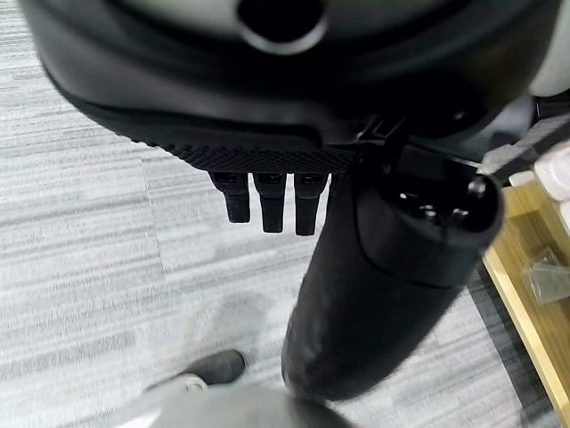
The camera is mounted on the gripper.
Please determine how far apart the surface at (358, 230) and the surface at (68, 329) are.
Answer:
About 60.6 centimeters apart.
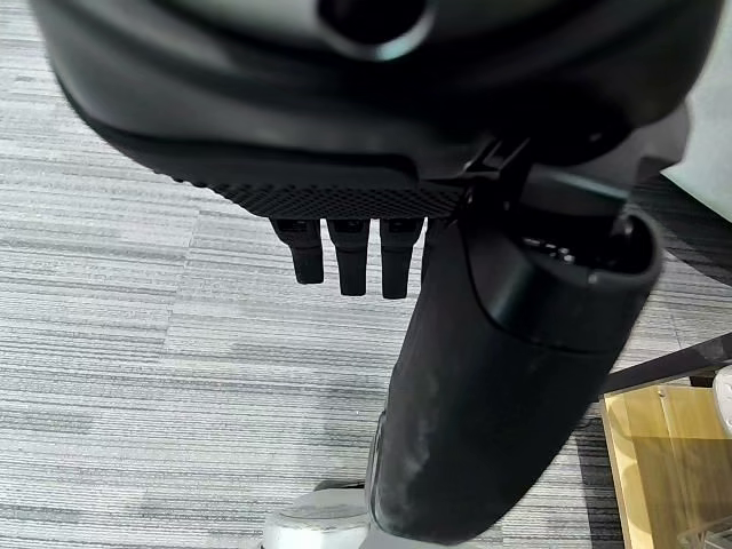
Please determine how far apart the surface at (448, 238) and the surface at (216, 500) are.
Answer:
About 55.3 centimeters apart.
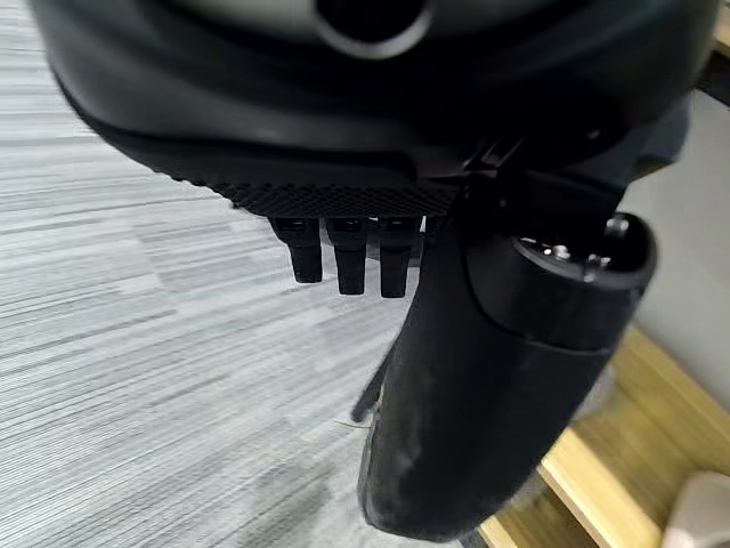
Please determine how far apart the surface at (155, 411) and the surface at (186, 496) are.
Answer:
About 12.8 centimeters apart.
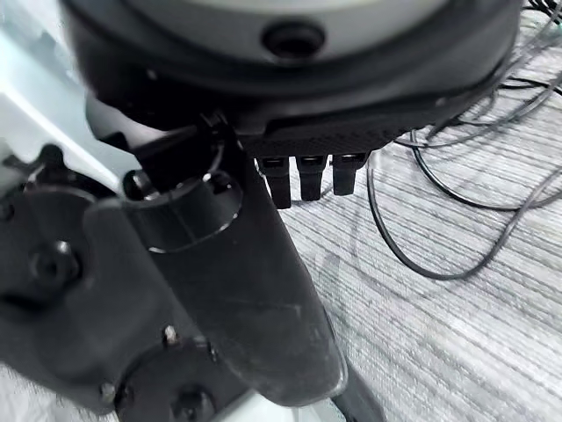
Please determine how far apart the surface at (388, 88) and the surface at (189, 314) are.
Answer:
About 7.3 centimeters apart.
